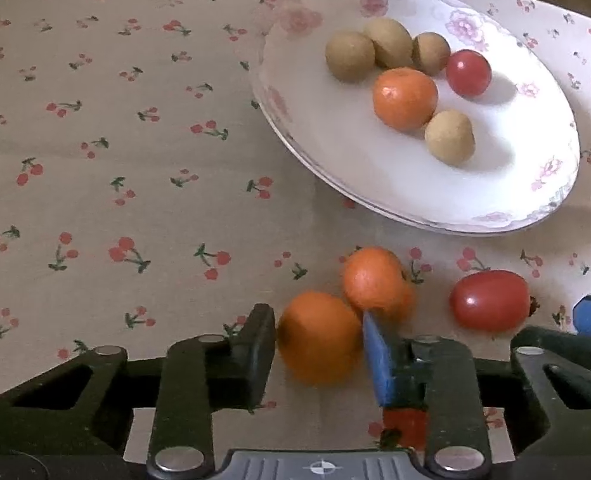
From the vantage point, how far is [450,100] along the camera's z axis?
0.26 meters

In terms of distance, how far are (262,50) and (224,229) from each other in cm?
9.1

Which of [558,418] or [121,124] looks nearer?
[558,418]

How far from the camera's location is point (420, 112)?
8.81 inches

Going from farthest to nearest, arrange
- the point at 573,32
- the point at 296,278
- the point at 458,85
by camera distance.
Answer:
the point at 573,32 > the point at 458,85 > the point at 296,278

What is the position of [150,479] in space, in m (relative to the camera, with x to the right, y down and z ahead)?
(-0.021, 0.034, 0.059)

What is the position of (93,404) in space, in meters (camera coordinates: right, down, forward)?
(-0.036, 0.030, 0.076)

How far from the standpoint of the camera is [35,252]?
186 mm

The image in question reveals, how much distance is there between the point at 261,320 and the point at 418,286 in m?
0.10

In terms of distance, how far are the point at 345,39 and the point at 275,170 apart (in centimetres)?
8.4

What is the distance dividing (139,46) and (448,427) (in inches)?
10.20

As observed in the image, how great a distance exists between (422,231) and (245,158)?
9.2cm

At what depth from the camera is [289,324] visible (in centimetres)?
16.7

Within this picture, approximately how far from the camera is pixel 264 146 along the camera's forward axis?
0.757 ft

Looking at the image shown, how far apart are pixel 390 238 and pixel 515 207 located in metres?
0.07

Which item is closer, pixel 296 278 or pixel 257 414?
pixel 257 414

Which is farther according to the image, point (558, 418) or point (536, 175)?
point (536, 175)

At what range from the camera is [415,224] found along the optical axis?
0.18 m

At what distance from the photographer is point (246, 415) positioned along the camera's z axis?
17.4cm

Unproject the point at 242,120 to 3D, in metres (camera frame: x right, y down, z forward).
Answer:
(-0.027, -0.060, 0.236)

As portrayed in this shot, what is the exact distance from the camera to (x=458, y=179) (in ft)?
0.76

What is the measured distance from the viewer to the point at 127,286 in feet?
0.62

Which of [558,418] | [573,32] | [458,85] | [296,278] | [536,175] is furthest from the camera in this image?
[573,32]
